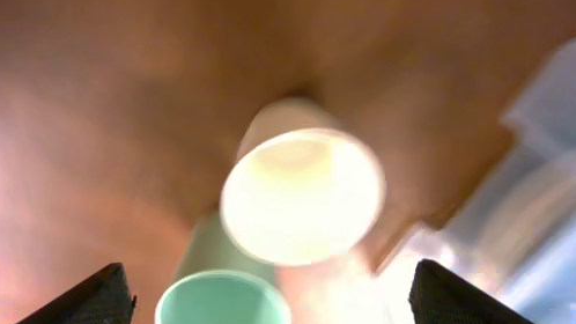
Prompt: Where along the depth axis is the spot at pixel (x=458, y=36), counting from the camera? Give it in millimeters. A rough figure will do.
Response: approximately 249 mm

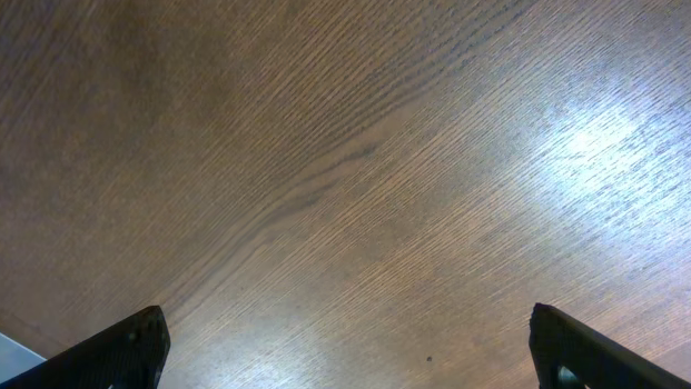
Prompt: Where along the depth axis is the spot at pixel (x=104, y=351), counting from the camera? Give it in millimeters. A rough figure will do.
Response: approximately 74 mm

